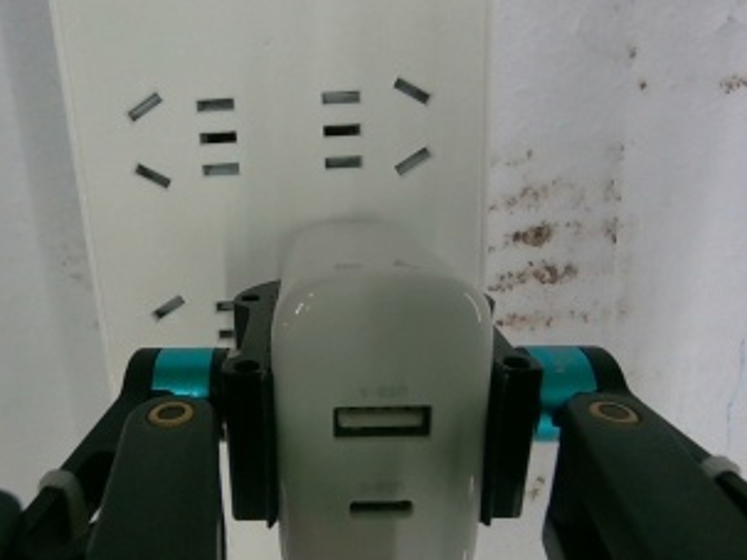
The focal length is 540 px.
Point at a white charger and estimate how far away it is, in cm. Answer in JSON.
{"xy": [380, 331], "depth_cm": 7.1}
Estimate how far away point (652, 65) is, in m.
0.130
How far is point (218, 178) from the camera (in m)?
0.110
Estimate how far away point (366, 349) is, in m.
0.072
